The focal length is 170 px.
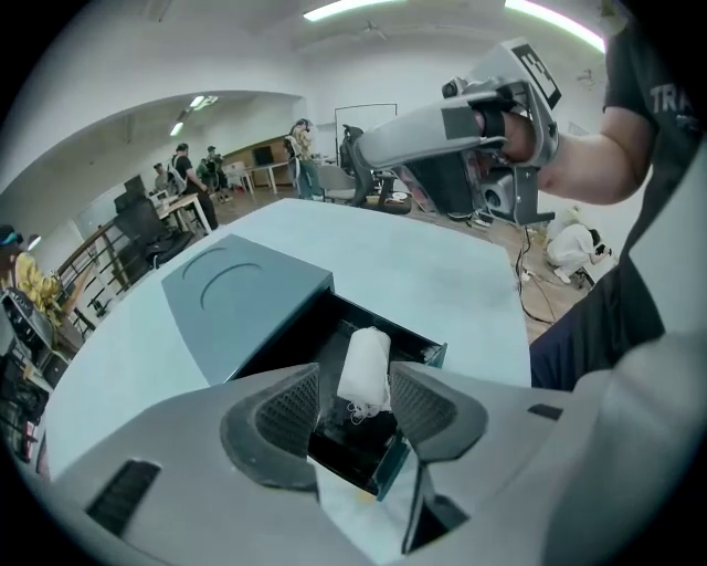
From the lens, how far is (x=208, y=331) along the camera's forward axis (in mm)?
124

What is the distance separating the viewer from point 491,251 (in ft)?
1.10

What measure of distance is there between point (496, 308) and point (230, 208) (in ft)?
14.96

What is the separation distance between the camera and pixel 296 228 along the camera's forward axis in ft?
1.38

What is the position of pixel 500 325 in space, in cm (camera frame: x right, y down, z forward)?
(21.7, 6.4, 19.8)

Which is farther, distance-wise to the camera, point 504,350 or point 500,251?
point 500,251

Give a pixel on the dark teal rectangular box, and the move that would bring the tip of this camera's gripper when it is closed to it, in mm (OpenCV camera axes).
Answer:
(239, 297), offset (-130, -37, 44)

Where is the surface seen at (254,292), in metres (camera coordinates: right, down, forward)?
(-0.105, 0.011, 0.159)

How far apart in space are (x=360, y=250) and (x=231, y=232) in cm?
40.3

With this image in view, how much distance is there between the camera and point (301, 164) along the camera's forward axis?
2.75 m

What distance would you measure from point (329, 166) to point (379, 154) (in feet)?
6.00

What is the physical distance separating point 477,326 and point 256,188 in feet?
19.65

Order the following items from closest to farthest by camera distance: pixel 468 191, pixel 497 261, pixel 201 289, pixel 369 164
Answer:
pixel 369 164 → pixel 468 191 → pixel 201 289 → pixel 497 261

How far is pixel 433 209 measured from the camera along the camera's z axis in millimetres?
140

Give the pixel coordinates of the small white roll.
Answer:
(366,367)

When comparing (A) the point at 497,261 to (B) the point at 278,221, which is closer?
(A) the point at 497,261

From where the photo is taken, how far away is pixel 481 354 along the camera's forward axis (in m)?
0.17

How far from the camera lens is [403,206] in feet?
4.84

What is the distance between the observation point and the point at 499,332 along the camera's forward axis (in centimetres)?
19.1
